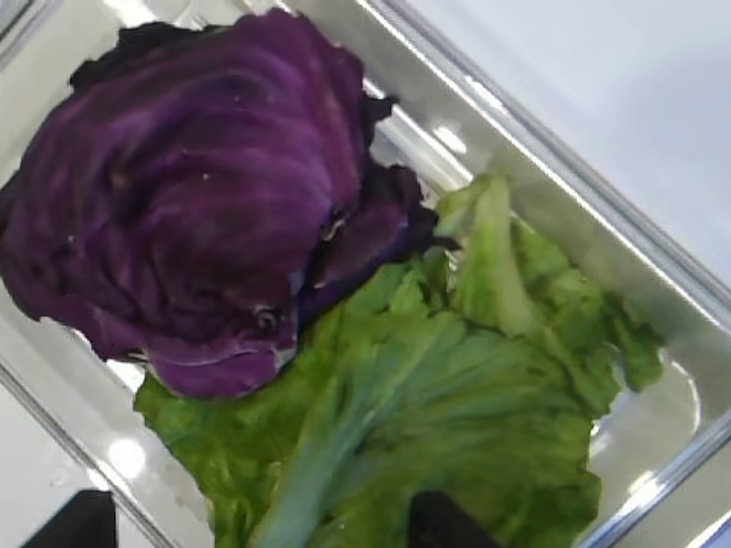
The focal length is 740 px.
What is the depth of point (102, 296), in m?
0.198
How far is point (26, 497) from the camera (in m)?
0.242
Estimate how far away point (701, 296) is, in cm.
19.0
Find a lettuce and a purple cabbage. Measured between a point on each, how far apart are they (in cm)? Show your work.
Lettuce: at (413, 428), depth ≈ 19.4 cm
Purple cabbage: at (201, 200), depth ≈ 19.4 cm
Difference across the image ≈ 8.1 cm
Depth difference = 19.4 - 19.4 = 0.0 cm
Straight-line distance = √(difference across the image² + depth difference²) = √(8.1² + 0.0²) = 8.1 cm
